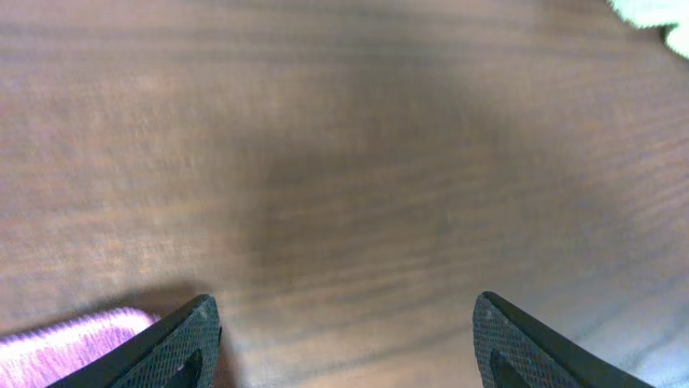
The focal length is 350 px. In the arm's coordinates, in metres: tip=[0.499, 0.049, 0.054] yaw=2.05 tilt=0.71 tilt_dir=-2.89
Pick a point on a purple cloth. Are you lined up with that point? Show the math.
Purple cloth: at (44, 354)
Going straight down, the gripper lands at: (314, 307)
Error right in the image ≈ -0.102 m
Error up in the image ≈ -0.016 m
Image right, in the arm's axes = (cos(yaw), sin(yaw)) = (cos(2.05), sin(2.05)) = (-0.461, 0.887)
Image up, in the arm's axes = (-sin(yaw), cos(yaw)) = (-0.887, -0.461)
Move = error right × image right + error up × image up = -0.102 × (-0.461, 0.887) + (-0.016) × (-0.887, -0.461) = (0.061, -0.083) m
New position = tip + move = (0.499, 0.049) + (0.061, -0.083) = (0.560, -0.034) m
Length of the move = √(0.061² + (-0.083)²) = 0.103 m
Lined up (within 0.02 m)? 0.103 ≥ 0.02, so no
